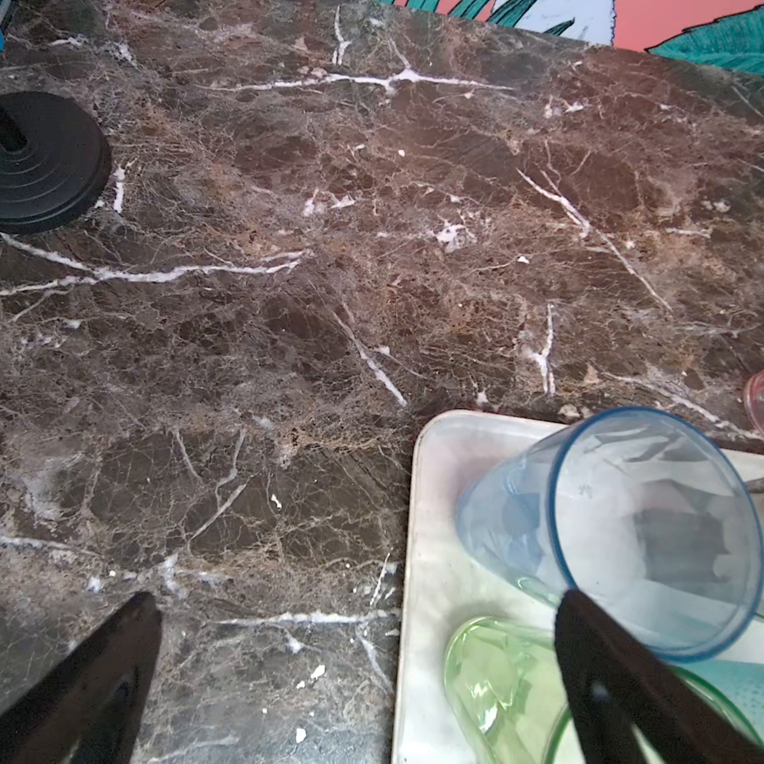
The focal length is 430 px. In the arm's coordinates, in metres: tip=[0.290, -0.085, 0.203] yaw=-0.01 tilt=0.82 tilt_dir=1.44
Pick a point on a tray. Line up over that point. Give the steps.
Tray: at (452, 593)
Spot straight below the gripper: (318, 563)
Gap right in the image ≈ 0.085 m
Gap up in the image ≈ -0.017 m
Image right, in the arm's axes = (cos(yaw), sin(yaw)) = (cos(-0.01), sin(-0.01)) = (1.000, -0.010)
Image up, in the arm's axes = (-sin(yaw), cos(yaw)) = (0.010, 1.000)
Move = gap right × image right + gap up × image up = 0.085 × (1.000, -0.010) + (-0.017) × (0.010, 1.000) = (0.085, -0.018) m
New position = tip + move = (0.290, -0.085) + (0.085, -0.018) = (0.375, -0.103) m
Length of the move = √(0.085² + (-0.018)²) = 0.087 m
Lined up already (within 0.02 m)? 0.087 ≥ 0.02, so no
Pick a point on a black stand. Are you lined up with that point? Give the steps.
Black stand: at (24, 160)
Spot straight below the gripper: (318, 563)
Gap right in the image ≈ -0.219 m
Gap up in the image ≈ 0.255 m
Image right, in the arm's axes = (cos(yaw), sin(yaw)) = (cos(-0.01), sin(-0.01)) = (1.000, -0.010)
Image up, in the arm's axes = (-sin(yaw), cos(yaw)) = (0.010, 1.000)
Move = gap right × image right + gap up × image up = -0.219 × (1.000, -0.010) + 0.255 × (0.010, 1.000) = (-0.216, 0.257) m
New position = tip + move = (0.290, -0.085) + (-0.216, 0.257) = (0.074, 0.172) m
Length of the move = √((-0.216)² + 0.257²) = 0.336 m
Lined up (within 0.02 m)? 0.336 ≥ 0.02, so no
